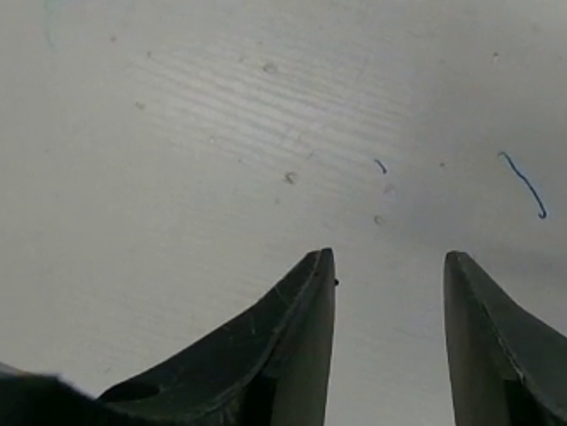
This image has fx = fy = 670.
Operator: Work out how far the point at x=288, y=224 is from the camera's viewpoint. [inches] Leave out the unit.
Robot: 8.9
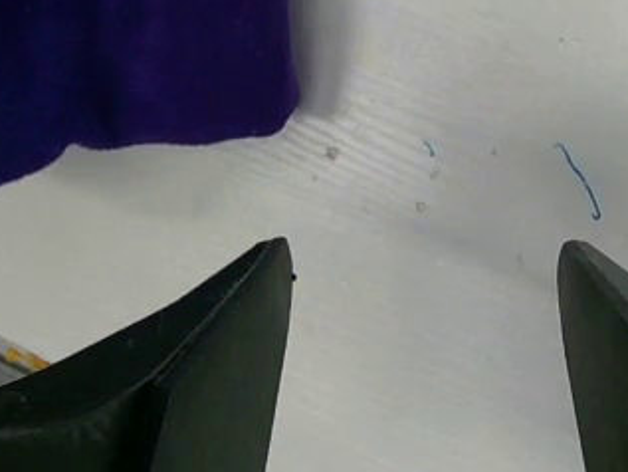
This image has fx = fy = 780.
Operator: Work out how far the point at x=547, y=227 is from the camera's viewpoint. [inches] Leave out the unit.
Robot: 8.5
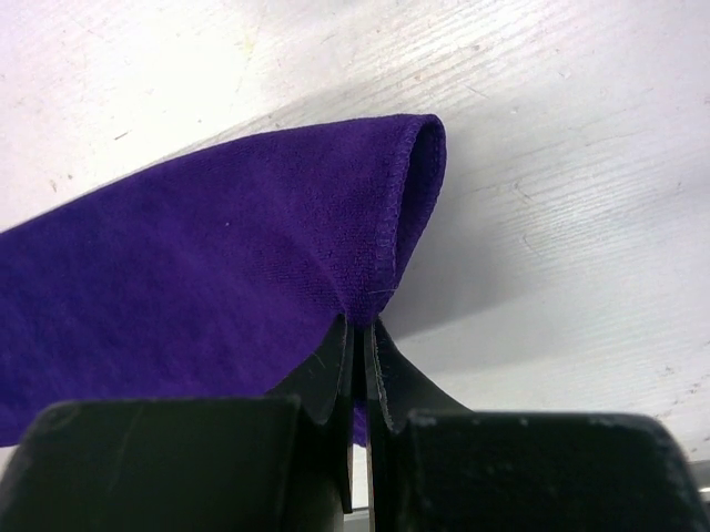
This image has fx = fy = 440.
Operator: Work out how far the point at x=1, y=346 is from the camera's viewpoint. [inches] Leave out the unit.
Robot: 12.1
